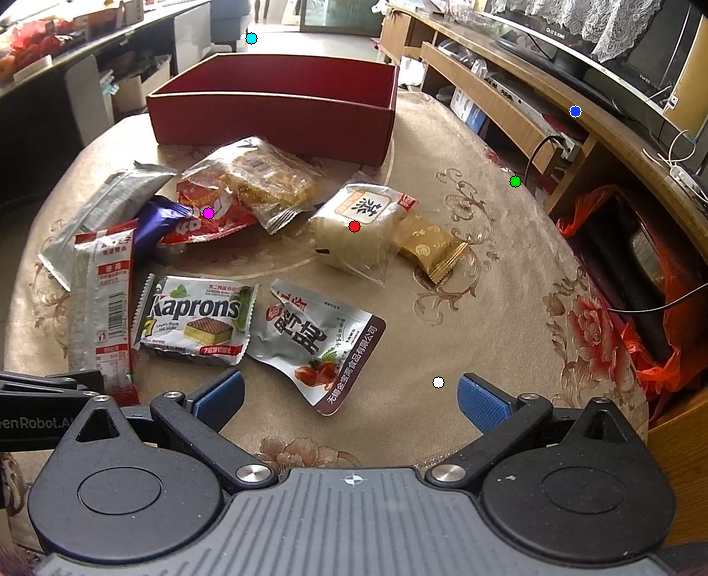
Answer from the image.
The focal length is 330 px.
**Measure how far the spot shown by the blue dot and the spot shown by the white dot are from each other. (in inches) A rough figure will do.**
About 17in

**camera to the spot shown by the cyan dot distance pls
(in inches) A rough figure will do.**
About 66in

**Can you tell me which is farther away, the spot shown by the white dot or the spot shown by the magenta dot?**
The spot shown by the magenta dot

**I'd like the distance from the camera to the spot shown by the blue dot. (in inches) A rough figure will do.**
About 13in

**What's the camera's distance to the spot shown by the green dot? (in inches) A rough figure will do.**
About 14in

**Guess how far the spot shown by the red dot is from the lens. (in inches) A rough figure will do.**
About 9in

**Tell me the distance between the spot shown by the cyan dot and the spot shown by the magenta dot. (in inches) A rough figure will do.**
About 92in

